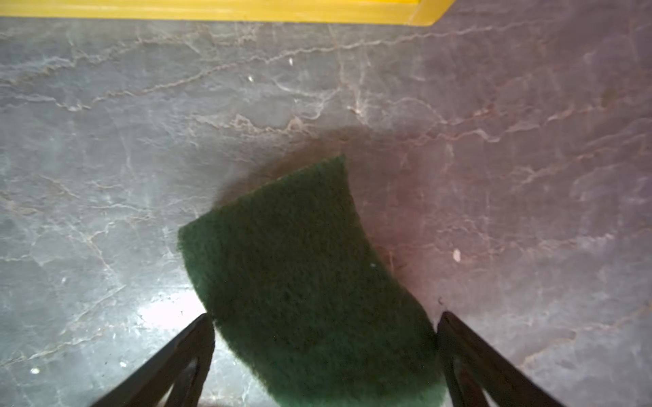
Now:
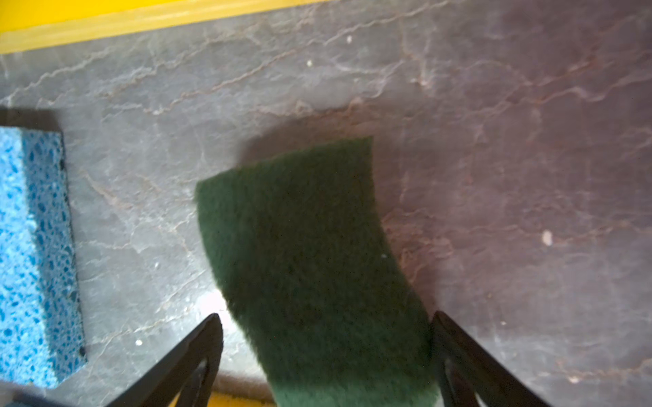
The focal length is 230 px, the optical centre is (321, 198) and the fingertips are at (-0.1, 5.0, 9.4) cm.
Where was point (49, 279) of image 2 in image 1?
out of view
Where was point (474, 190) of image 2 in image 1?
[399, 211]
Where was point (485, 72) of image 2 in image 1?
[409, 107]
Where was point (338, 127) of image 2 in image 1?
[277, 144]
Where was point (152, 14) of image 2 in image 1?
[73, 3]
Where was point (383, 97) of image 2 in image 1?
[321, 119]
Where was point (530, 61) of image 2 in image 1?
[446, 103]
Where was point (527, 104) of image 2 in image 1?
[443, 140]
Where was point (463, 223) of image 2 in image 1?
[389, 241]
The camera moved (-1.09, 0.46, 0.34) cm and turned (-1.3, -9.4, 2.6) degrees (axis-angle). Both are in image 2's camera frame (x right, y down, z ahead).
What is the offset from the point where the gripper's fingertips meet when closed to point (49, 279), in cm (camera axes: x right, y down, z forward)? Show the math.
In image 1: out of view, so can't triangulate
Depth by eye ≈ 10.9 cm
Right of the camera ≈ -13.0 cm
Down from the camera ≈ 3.6 cm
Offset = (right, down, depth) - fingertips = (-13.0, 3.6, 10.9) - (-0.1, 5.0, 9.4) = (-12.9, -1.4, 1.5) cm
Between the fingers? no
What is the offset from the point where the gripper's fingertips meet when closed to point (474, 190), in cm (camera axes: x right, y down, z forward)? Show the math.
In image 1: (399, 211)
Lens distortion: small
Without the rotation = (399, 211) rotated by (1.3, 9.4, -2.6) degrees = (444, 202)
Shift in x = 444 - 474 = -30 px
Pixels from centre = 444 - 321 = 123 px
Depth = (focal length · move right - pixels from centre · move ahead) / shift = (230 · (-1.09) - 123 · 0.34) / (-30) = (-250.7 - 41.82) / (-30) = -292.52 / (-30) = 9.8 cm
Right of the camera = (x - centre x) · depth / focal length = (474 - 321) · 9.8 / 230 = 6.5 cm
Down from the camera = (y - centre y) · depth / focal length = (190 - 198) · 9.8 / 230 = -0.3 cm
Offset = (right, down, depth) - fingertips = (6.5, -0.3, 9.8) - (-0.1, 5.0, 9.4) = (6.6, -5.3, 0.4) cm
Between the fingers? no
